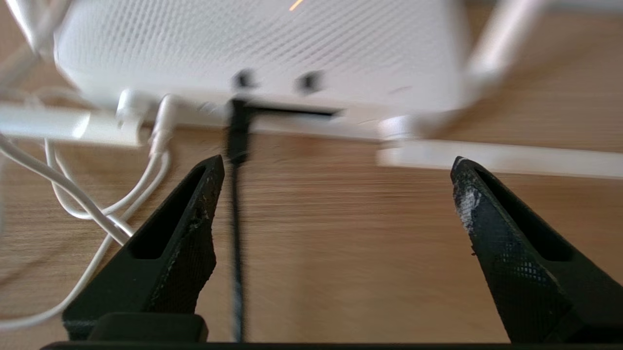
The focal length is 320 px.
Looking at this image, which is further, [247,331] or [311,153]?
[311,153]

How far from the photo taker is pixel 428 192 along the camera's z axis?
0.557 ft

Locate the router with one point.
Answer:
(253,44)

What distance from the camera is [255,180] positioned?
0.528 ft

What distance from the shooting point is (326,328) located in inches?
5.53

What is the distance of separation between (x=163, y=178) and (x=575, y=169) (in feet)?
0.745

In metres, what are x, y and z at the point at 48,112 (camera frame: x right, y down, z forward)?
(-0.117, -0.030, 0.137)

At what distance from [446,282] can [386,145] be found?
0.248ft

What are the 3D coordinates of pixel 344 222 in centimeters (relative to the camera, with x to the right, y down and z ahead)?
(1.5, 2.2, 15.9)

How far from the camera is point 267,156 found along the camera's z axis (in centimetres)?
16.7

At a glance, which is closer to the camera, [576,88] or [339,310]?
[339,310]

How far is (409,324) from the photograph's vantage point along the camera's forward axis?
0.144 metres

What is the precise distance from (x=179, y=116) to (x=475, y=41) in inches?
7.91

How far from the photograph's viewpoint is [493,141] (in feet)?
0.606

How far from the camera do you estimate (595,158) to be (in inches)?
7.26

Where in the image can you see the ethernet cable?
(237,145)

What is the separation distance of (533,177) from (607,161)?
48 millimetres

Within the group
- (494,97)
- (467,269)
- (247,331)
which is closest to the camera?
(247,331)

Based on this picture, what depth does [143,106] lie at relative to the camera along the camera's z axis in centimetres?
14.7
